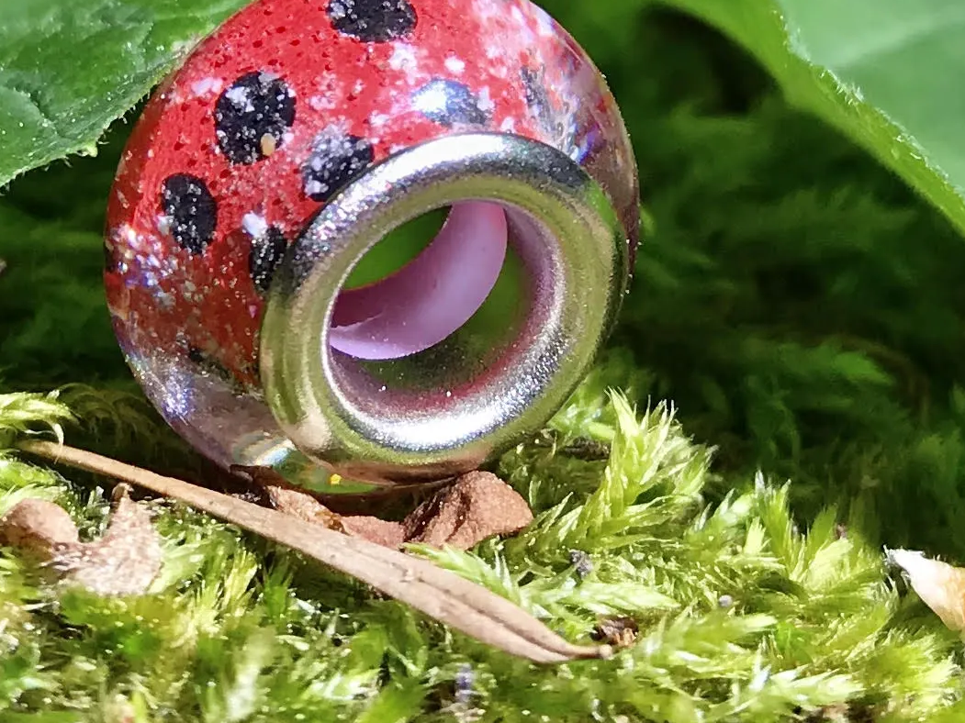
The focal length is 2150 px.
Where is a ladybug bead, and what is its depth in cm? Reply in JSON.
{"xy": [353, 178], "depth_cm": 4.8}
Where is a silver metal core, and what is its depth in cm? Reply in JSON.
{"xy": [462, 364], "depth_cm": 5.3}
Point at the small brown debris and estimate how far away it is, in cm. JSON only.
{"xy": [349, 559], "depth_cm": 5.1}
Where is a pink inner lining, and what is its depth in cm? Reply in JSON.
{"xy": [426, 289], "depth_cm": 5.6}
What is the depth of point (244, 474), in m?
0.053
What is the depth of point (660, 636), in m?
0.050
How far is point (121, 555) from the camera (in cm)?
5.0
